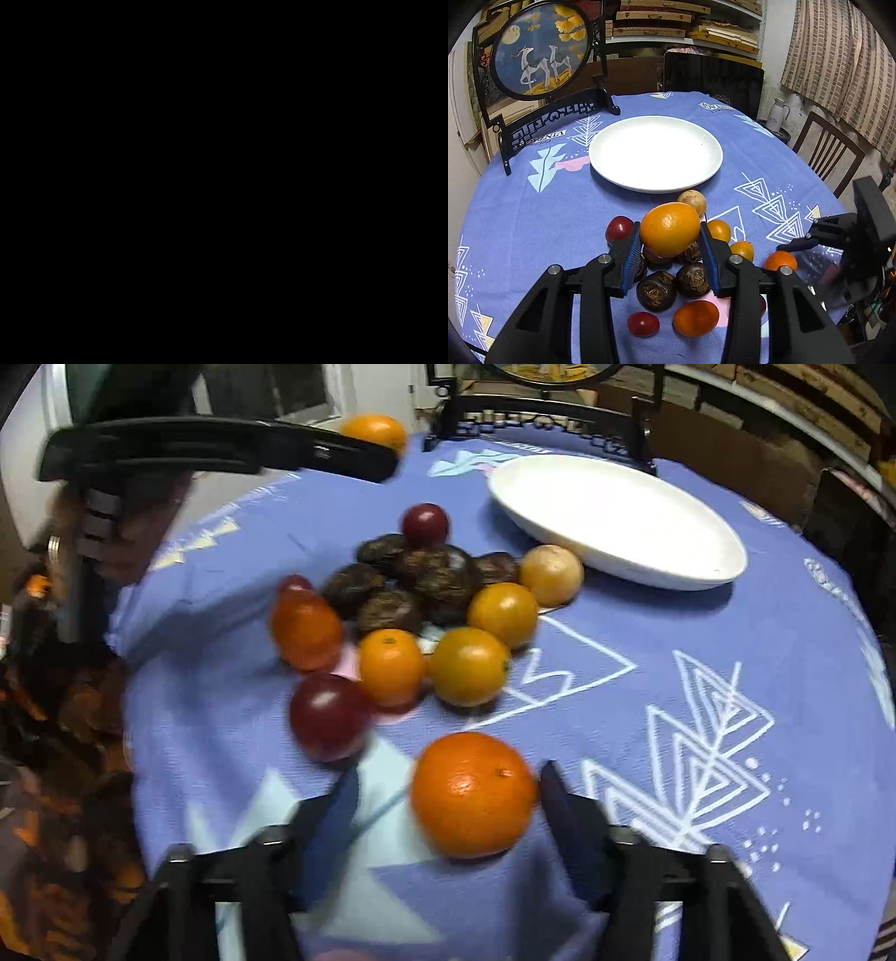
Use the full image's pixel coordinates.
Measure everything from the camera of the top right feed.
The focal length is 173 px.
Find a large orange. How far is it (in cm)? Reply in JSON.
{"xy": [671, 229], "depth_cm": 9.5}
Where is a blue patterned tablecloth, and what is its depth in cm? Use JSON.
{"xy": [532, 224], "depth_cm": 20.5}
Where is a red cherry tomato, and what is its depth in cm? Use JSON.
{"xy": [620, 232], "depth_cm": 18.6}
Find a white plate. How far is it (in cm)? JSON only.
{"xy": [655, 152], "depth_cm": 34.6}
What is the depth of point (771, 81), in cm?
121.8
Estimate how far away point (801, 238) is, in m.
0.171
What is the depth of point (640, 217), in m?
0.239
